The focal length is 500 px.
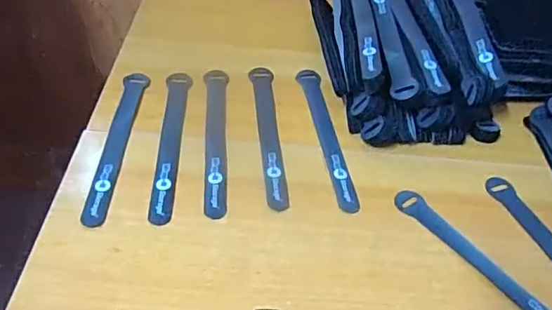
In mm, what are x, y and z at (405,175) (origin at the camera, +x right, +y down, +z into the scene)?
(124, 20, 479)

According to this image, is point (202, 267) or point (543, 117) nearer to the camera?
point (202, 267)

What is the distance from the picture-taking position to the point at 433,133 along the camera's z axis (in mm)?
498

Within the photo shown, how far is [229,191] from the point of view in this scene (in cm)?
45.0

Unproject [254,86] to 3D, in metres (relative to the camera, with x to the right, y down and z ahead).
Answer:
(-0.023, -0.075, 0.548)

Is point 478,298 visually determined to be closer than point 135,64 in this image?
Yes

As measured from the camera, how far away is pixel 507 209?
46.0 centimetres

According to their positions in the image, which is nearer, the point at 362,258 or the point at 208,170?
the point at 362,258

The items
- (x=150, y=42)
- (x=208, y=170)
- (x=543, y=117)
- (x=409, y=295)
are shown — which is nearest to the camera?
(x=409, y=295)

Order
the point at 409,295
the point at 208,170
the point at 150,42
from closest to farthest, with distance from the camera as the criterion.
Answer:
the point at 409,295, the point at 208,170, the point at 150,42

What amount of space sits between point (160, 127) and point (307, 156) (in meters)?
0.149

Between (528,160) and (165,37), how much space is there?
1.360ft

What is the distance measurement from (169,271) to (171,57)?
0.268 m

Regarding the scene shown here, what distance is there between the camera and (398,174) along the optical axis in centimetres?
47.9

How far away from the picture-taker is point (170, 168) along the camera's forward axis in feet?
1.516

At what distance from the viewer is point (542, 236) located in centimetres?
43.9

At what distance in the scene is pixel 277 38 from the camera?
1.982 ft

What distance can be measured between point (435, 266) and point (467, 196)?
9.4 centimetres

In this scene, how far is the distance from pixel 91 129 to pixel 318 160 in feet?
0.733

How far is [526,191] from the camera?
478 mm

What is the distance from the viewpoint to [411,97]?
0.488 m

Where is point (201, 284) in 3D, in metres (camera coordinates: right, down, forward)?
(-0.058, 0.100, 0.387)

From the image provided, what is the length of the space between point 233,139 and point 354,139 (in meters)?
0.122
